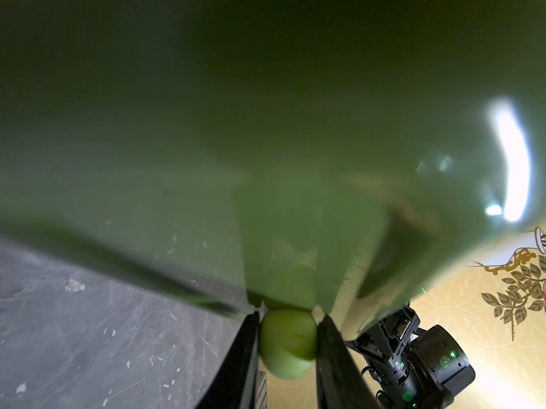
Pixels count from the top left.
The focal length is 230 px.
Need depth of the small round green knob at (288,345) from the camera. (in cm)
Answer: 8.0 cm
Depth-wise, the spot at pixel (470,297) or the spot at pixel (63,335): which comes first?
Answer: the spot at pixel (63,335)
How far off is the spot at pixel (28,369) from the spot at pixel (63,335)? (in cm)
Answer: 2.2 cm
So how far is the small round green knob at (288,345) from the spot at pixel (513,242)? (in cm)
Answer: 83.7 cm
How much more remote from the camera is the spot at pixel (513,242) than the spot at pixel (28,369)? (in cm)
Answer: 44.0 cm
